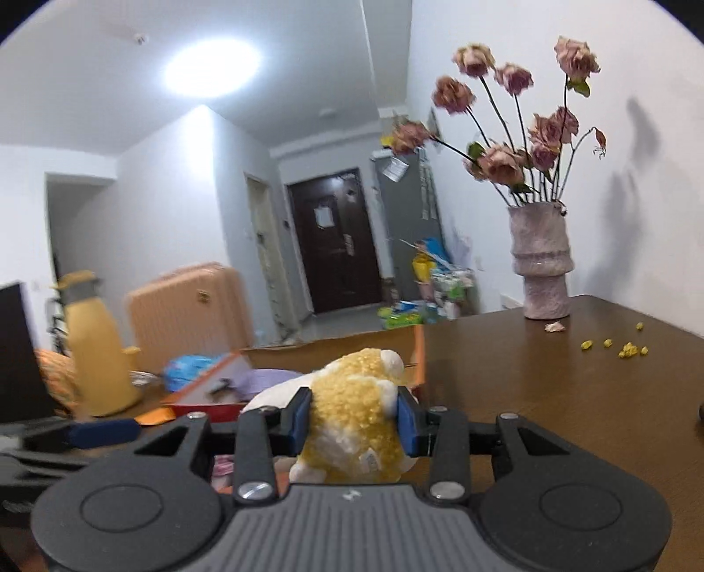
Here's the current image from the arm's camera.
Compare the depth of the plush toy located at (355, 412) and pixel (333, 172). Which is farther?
pixel (333, 172)
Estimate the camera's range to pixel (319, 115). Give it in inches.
139.8 inches
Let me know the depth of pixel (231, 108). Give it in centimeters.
281.3 centimeters
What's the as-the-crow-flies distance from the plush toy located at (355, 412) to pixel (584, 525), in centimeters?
9.3 centimeters
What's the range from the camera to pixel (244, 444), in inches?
2.9 inches
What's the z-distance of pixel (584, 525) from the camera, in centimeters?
3.8 centimeters
